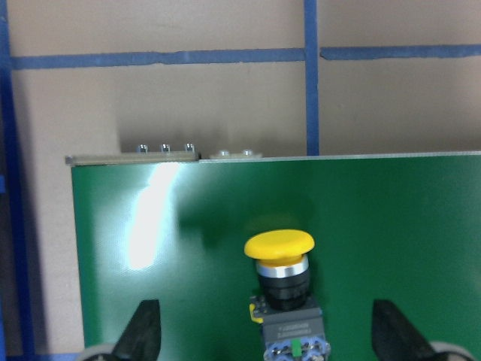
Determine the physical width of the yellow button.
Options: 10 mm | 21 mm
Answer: 21 mm
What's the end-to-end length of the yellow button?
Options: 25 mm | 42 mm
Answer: 42 mm
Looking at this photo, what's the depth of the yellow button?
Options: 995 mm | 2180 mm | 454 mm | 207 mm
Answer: 207 mm
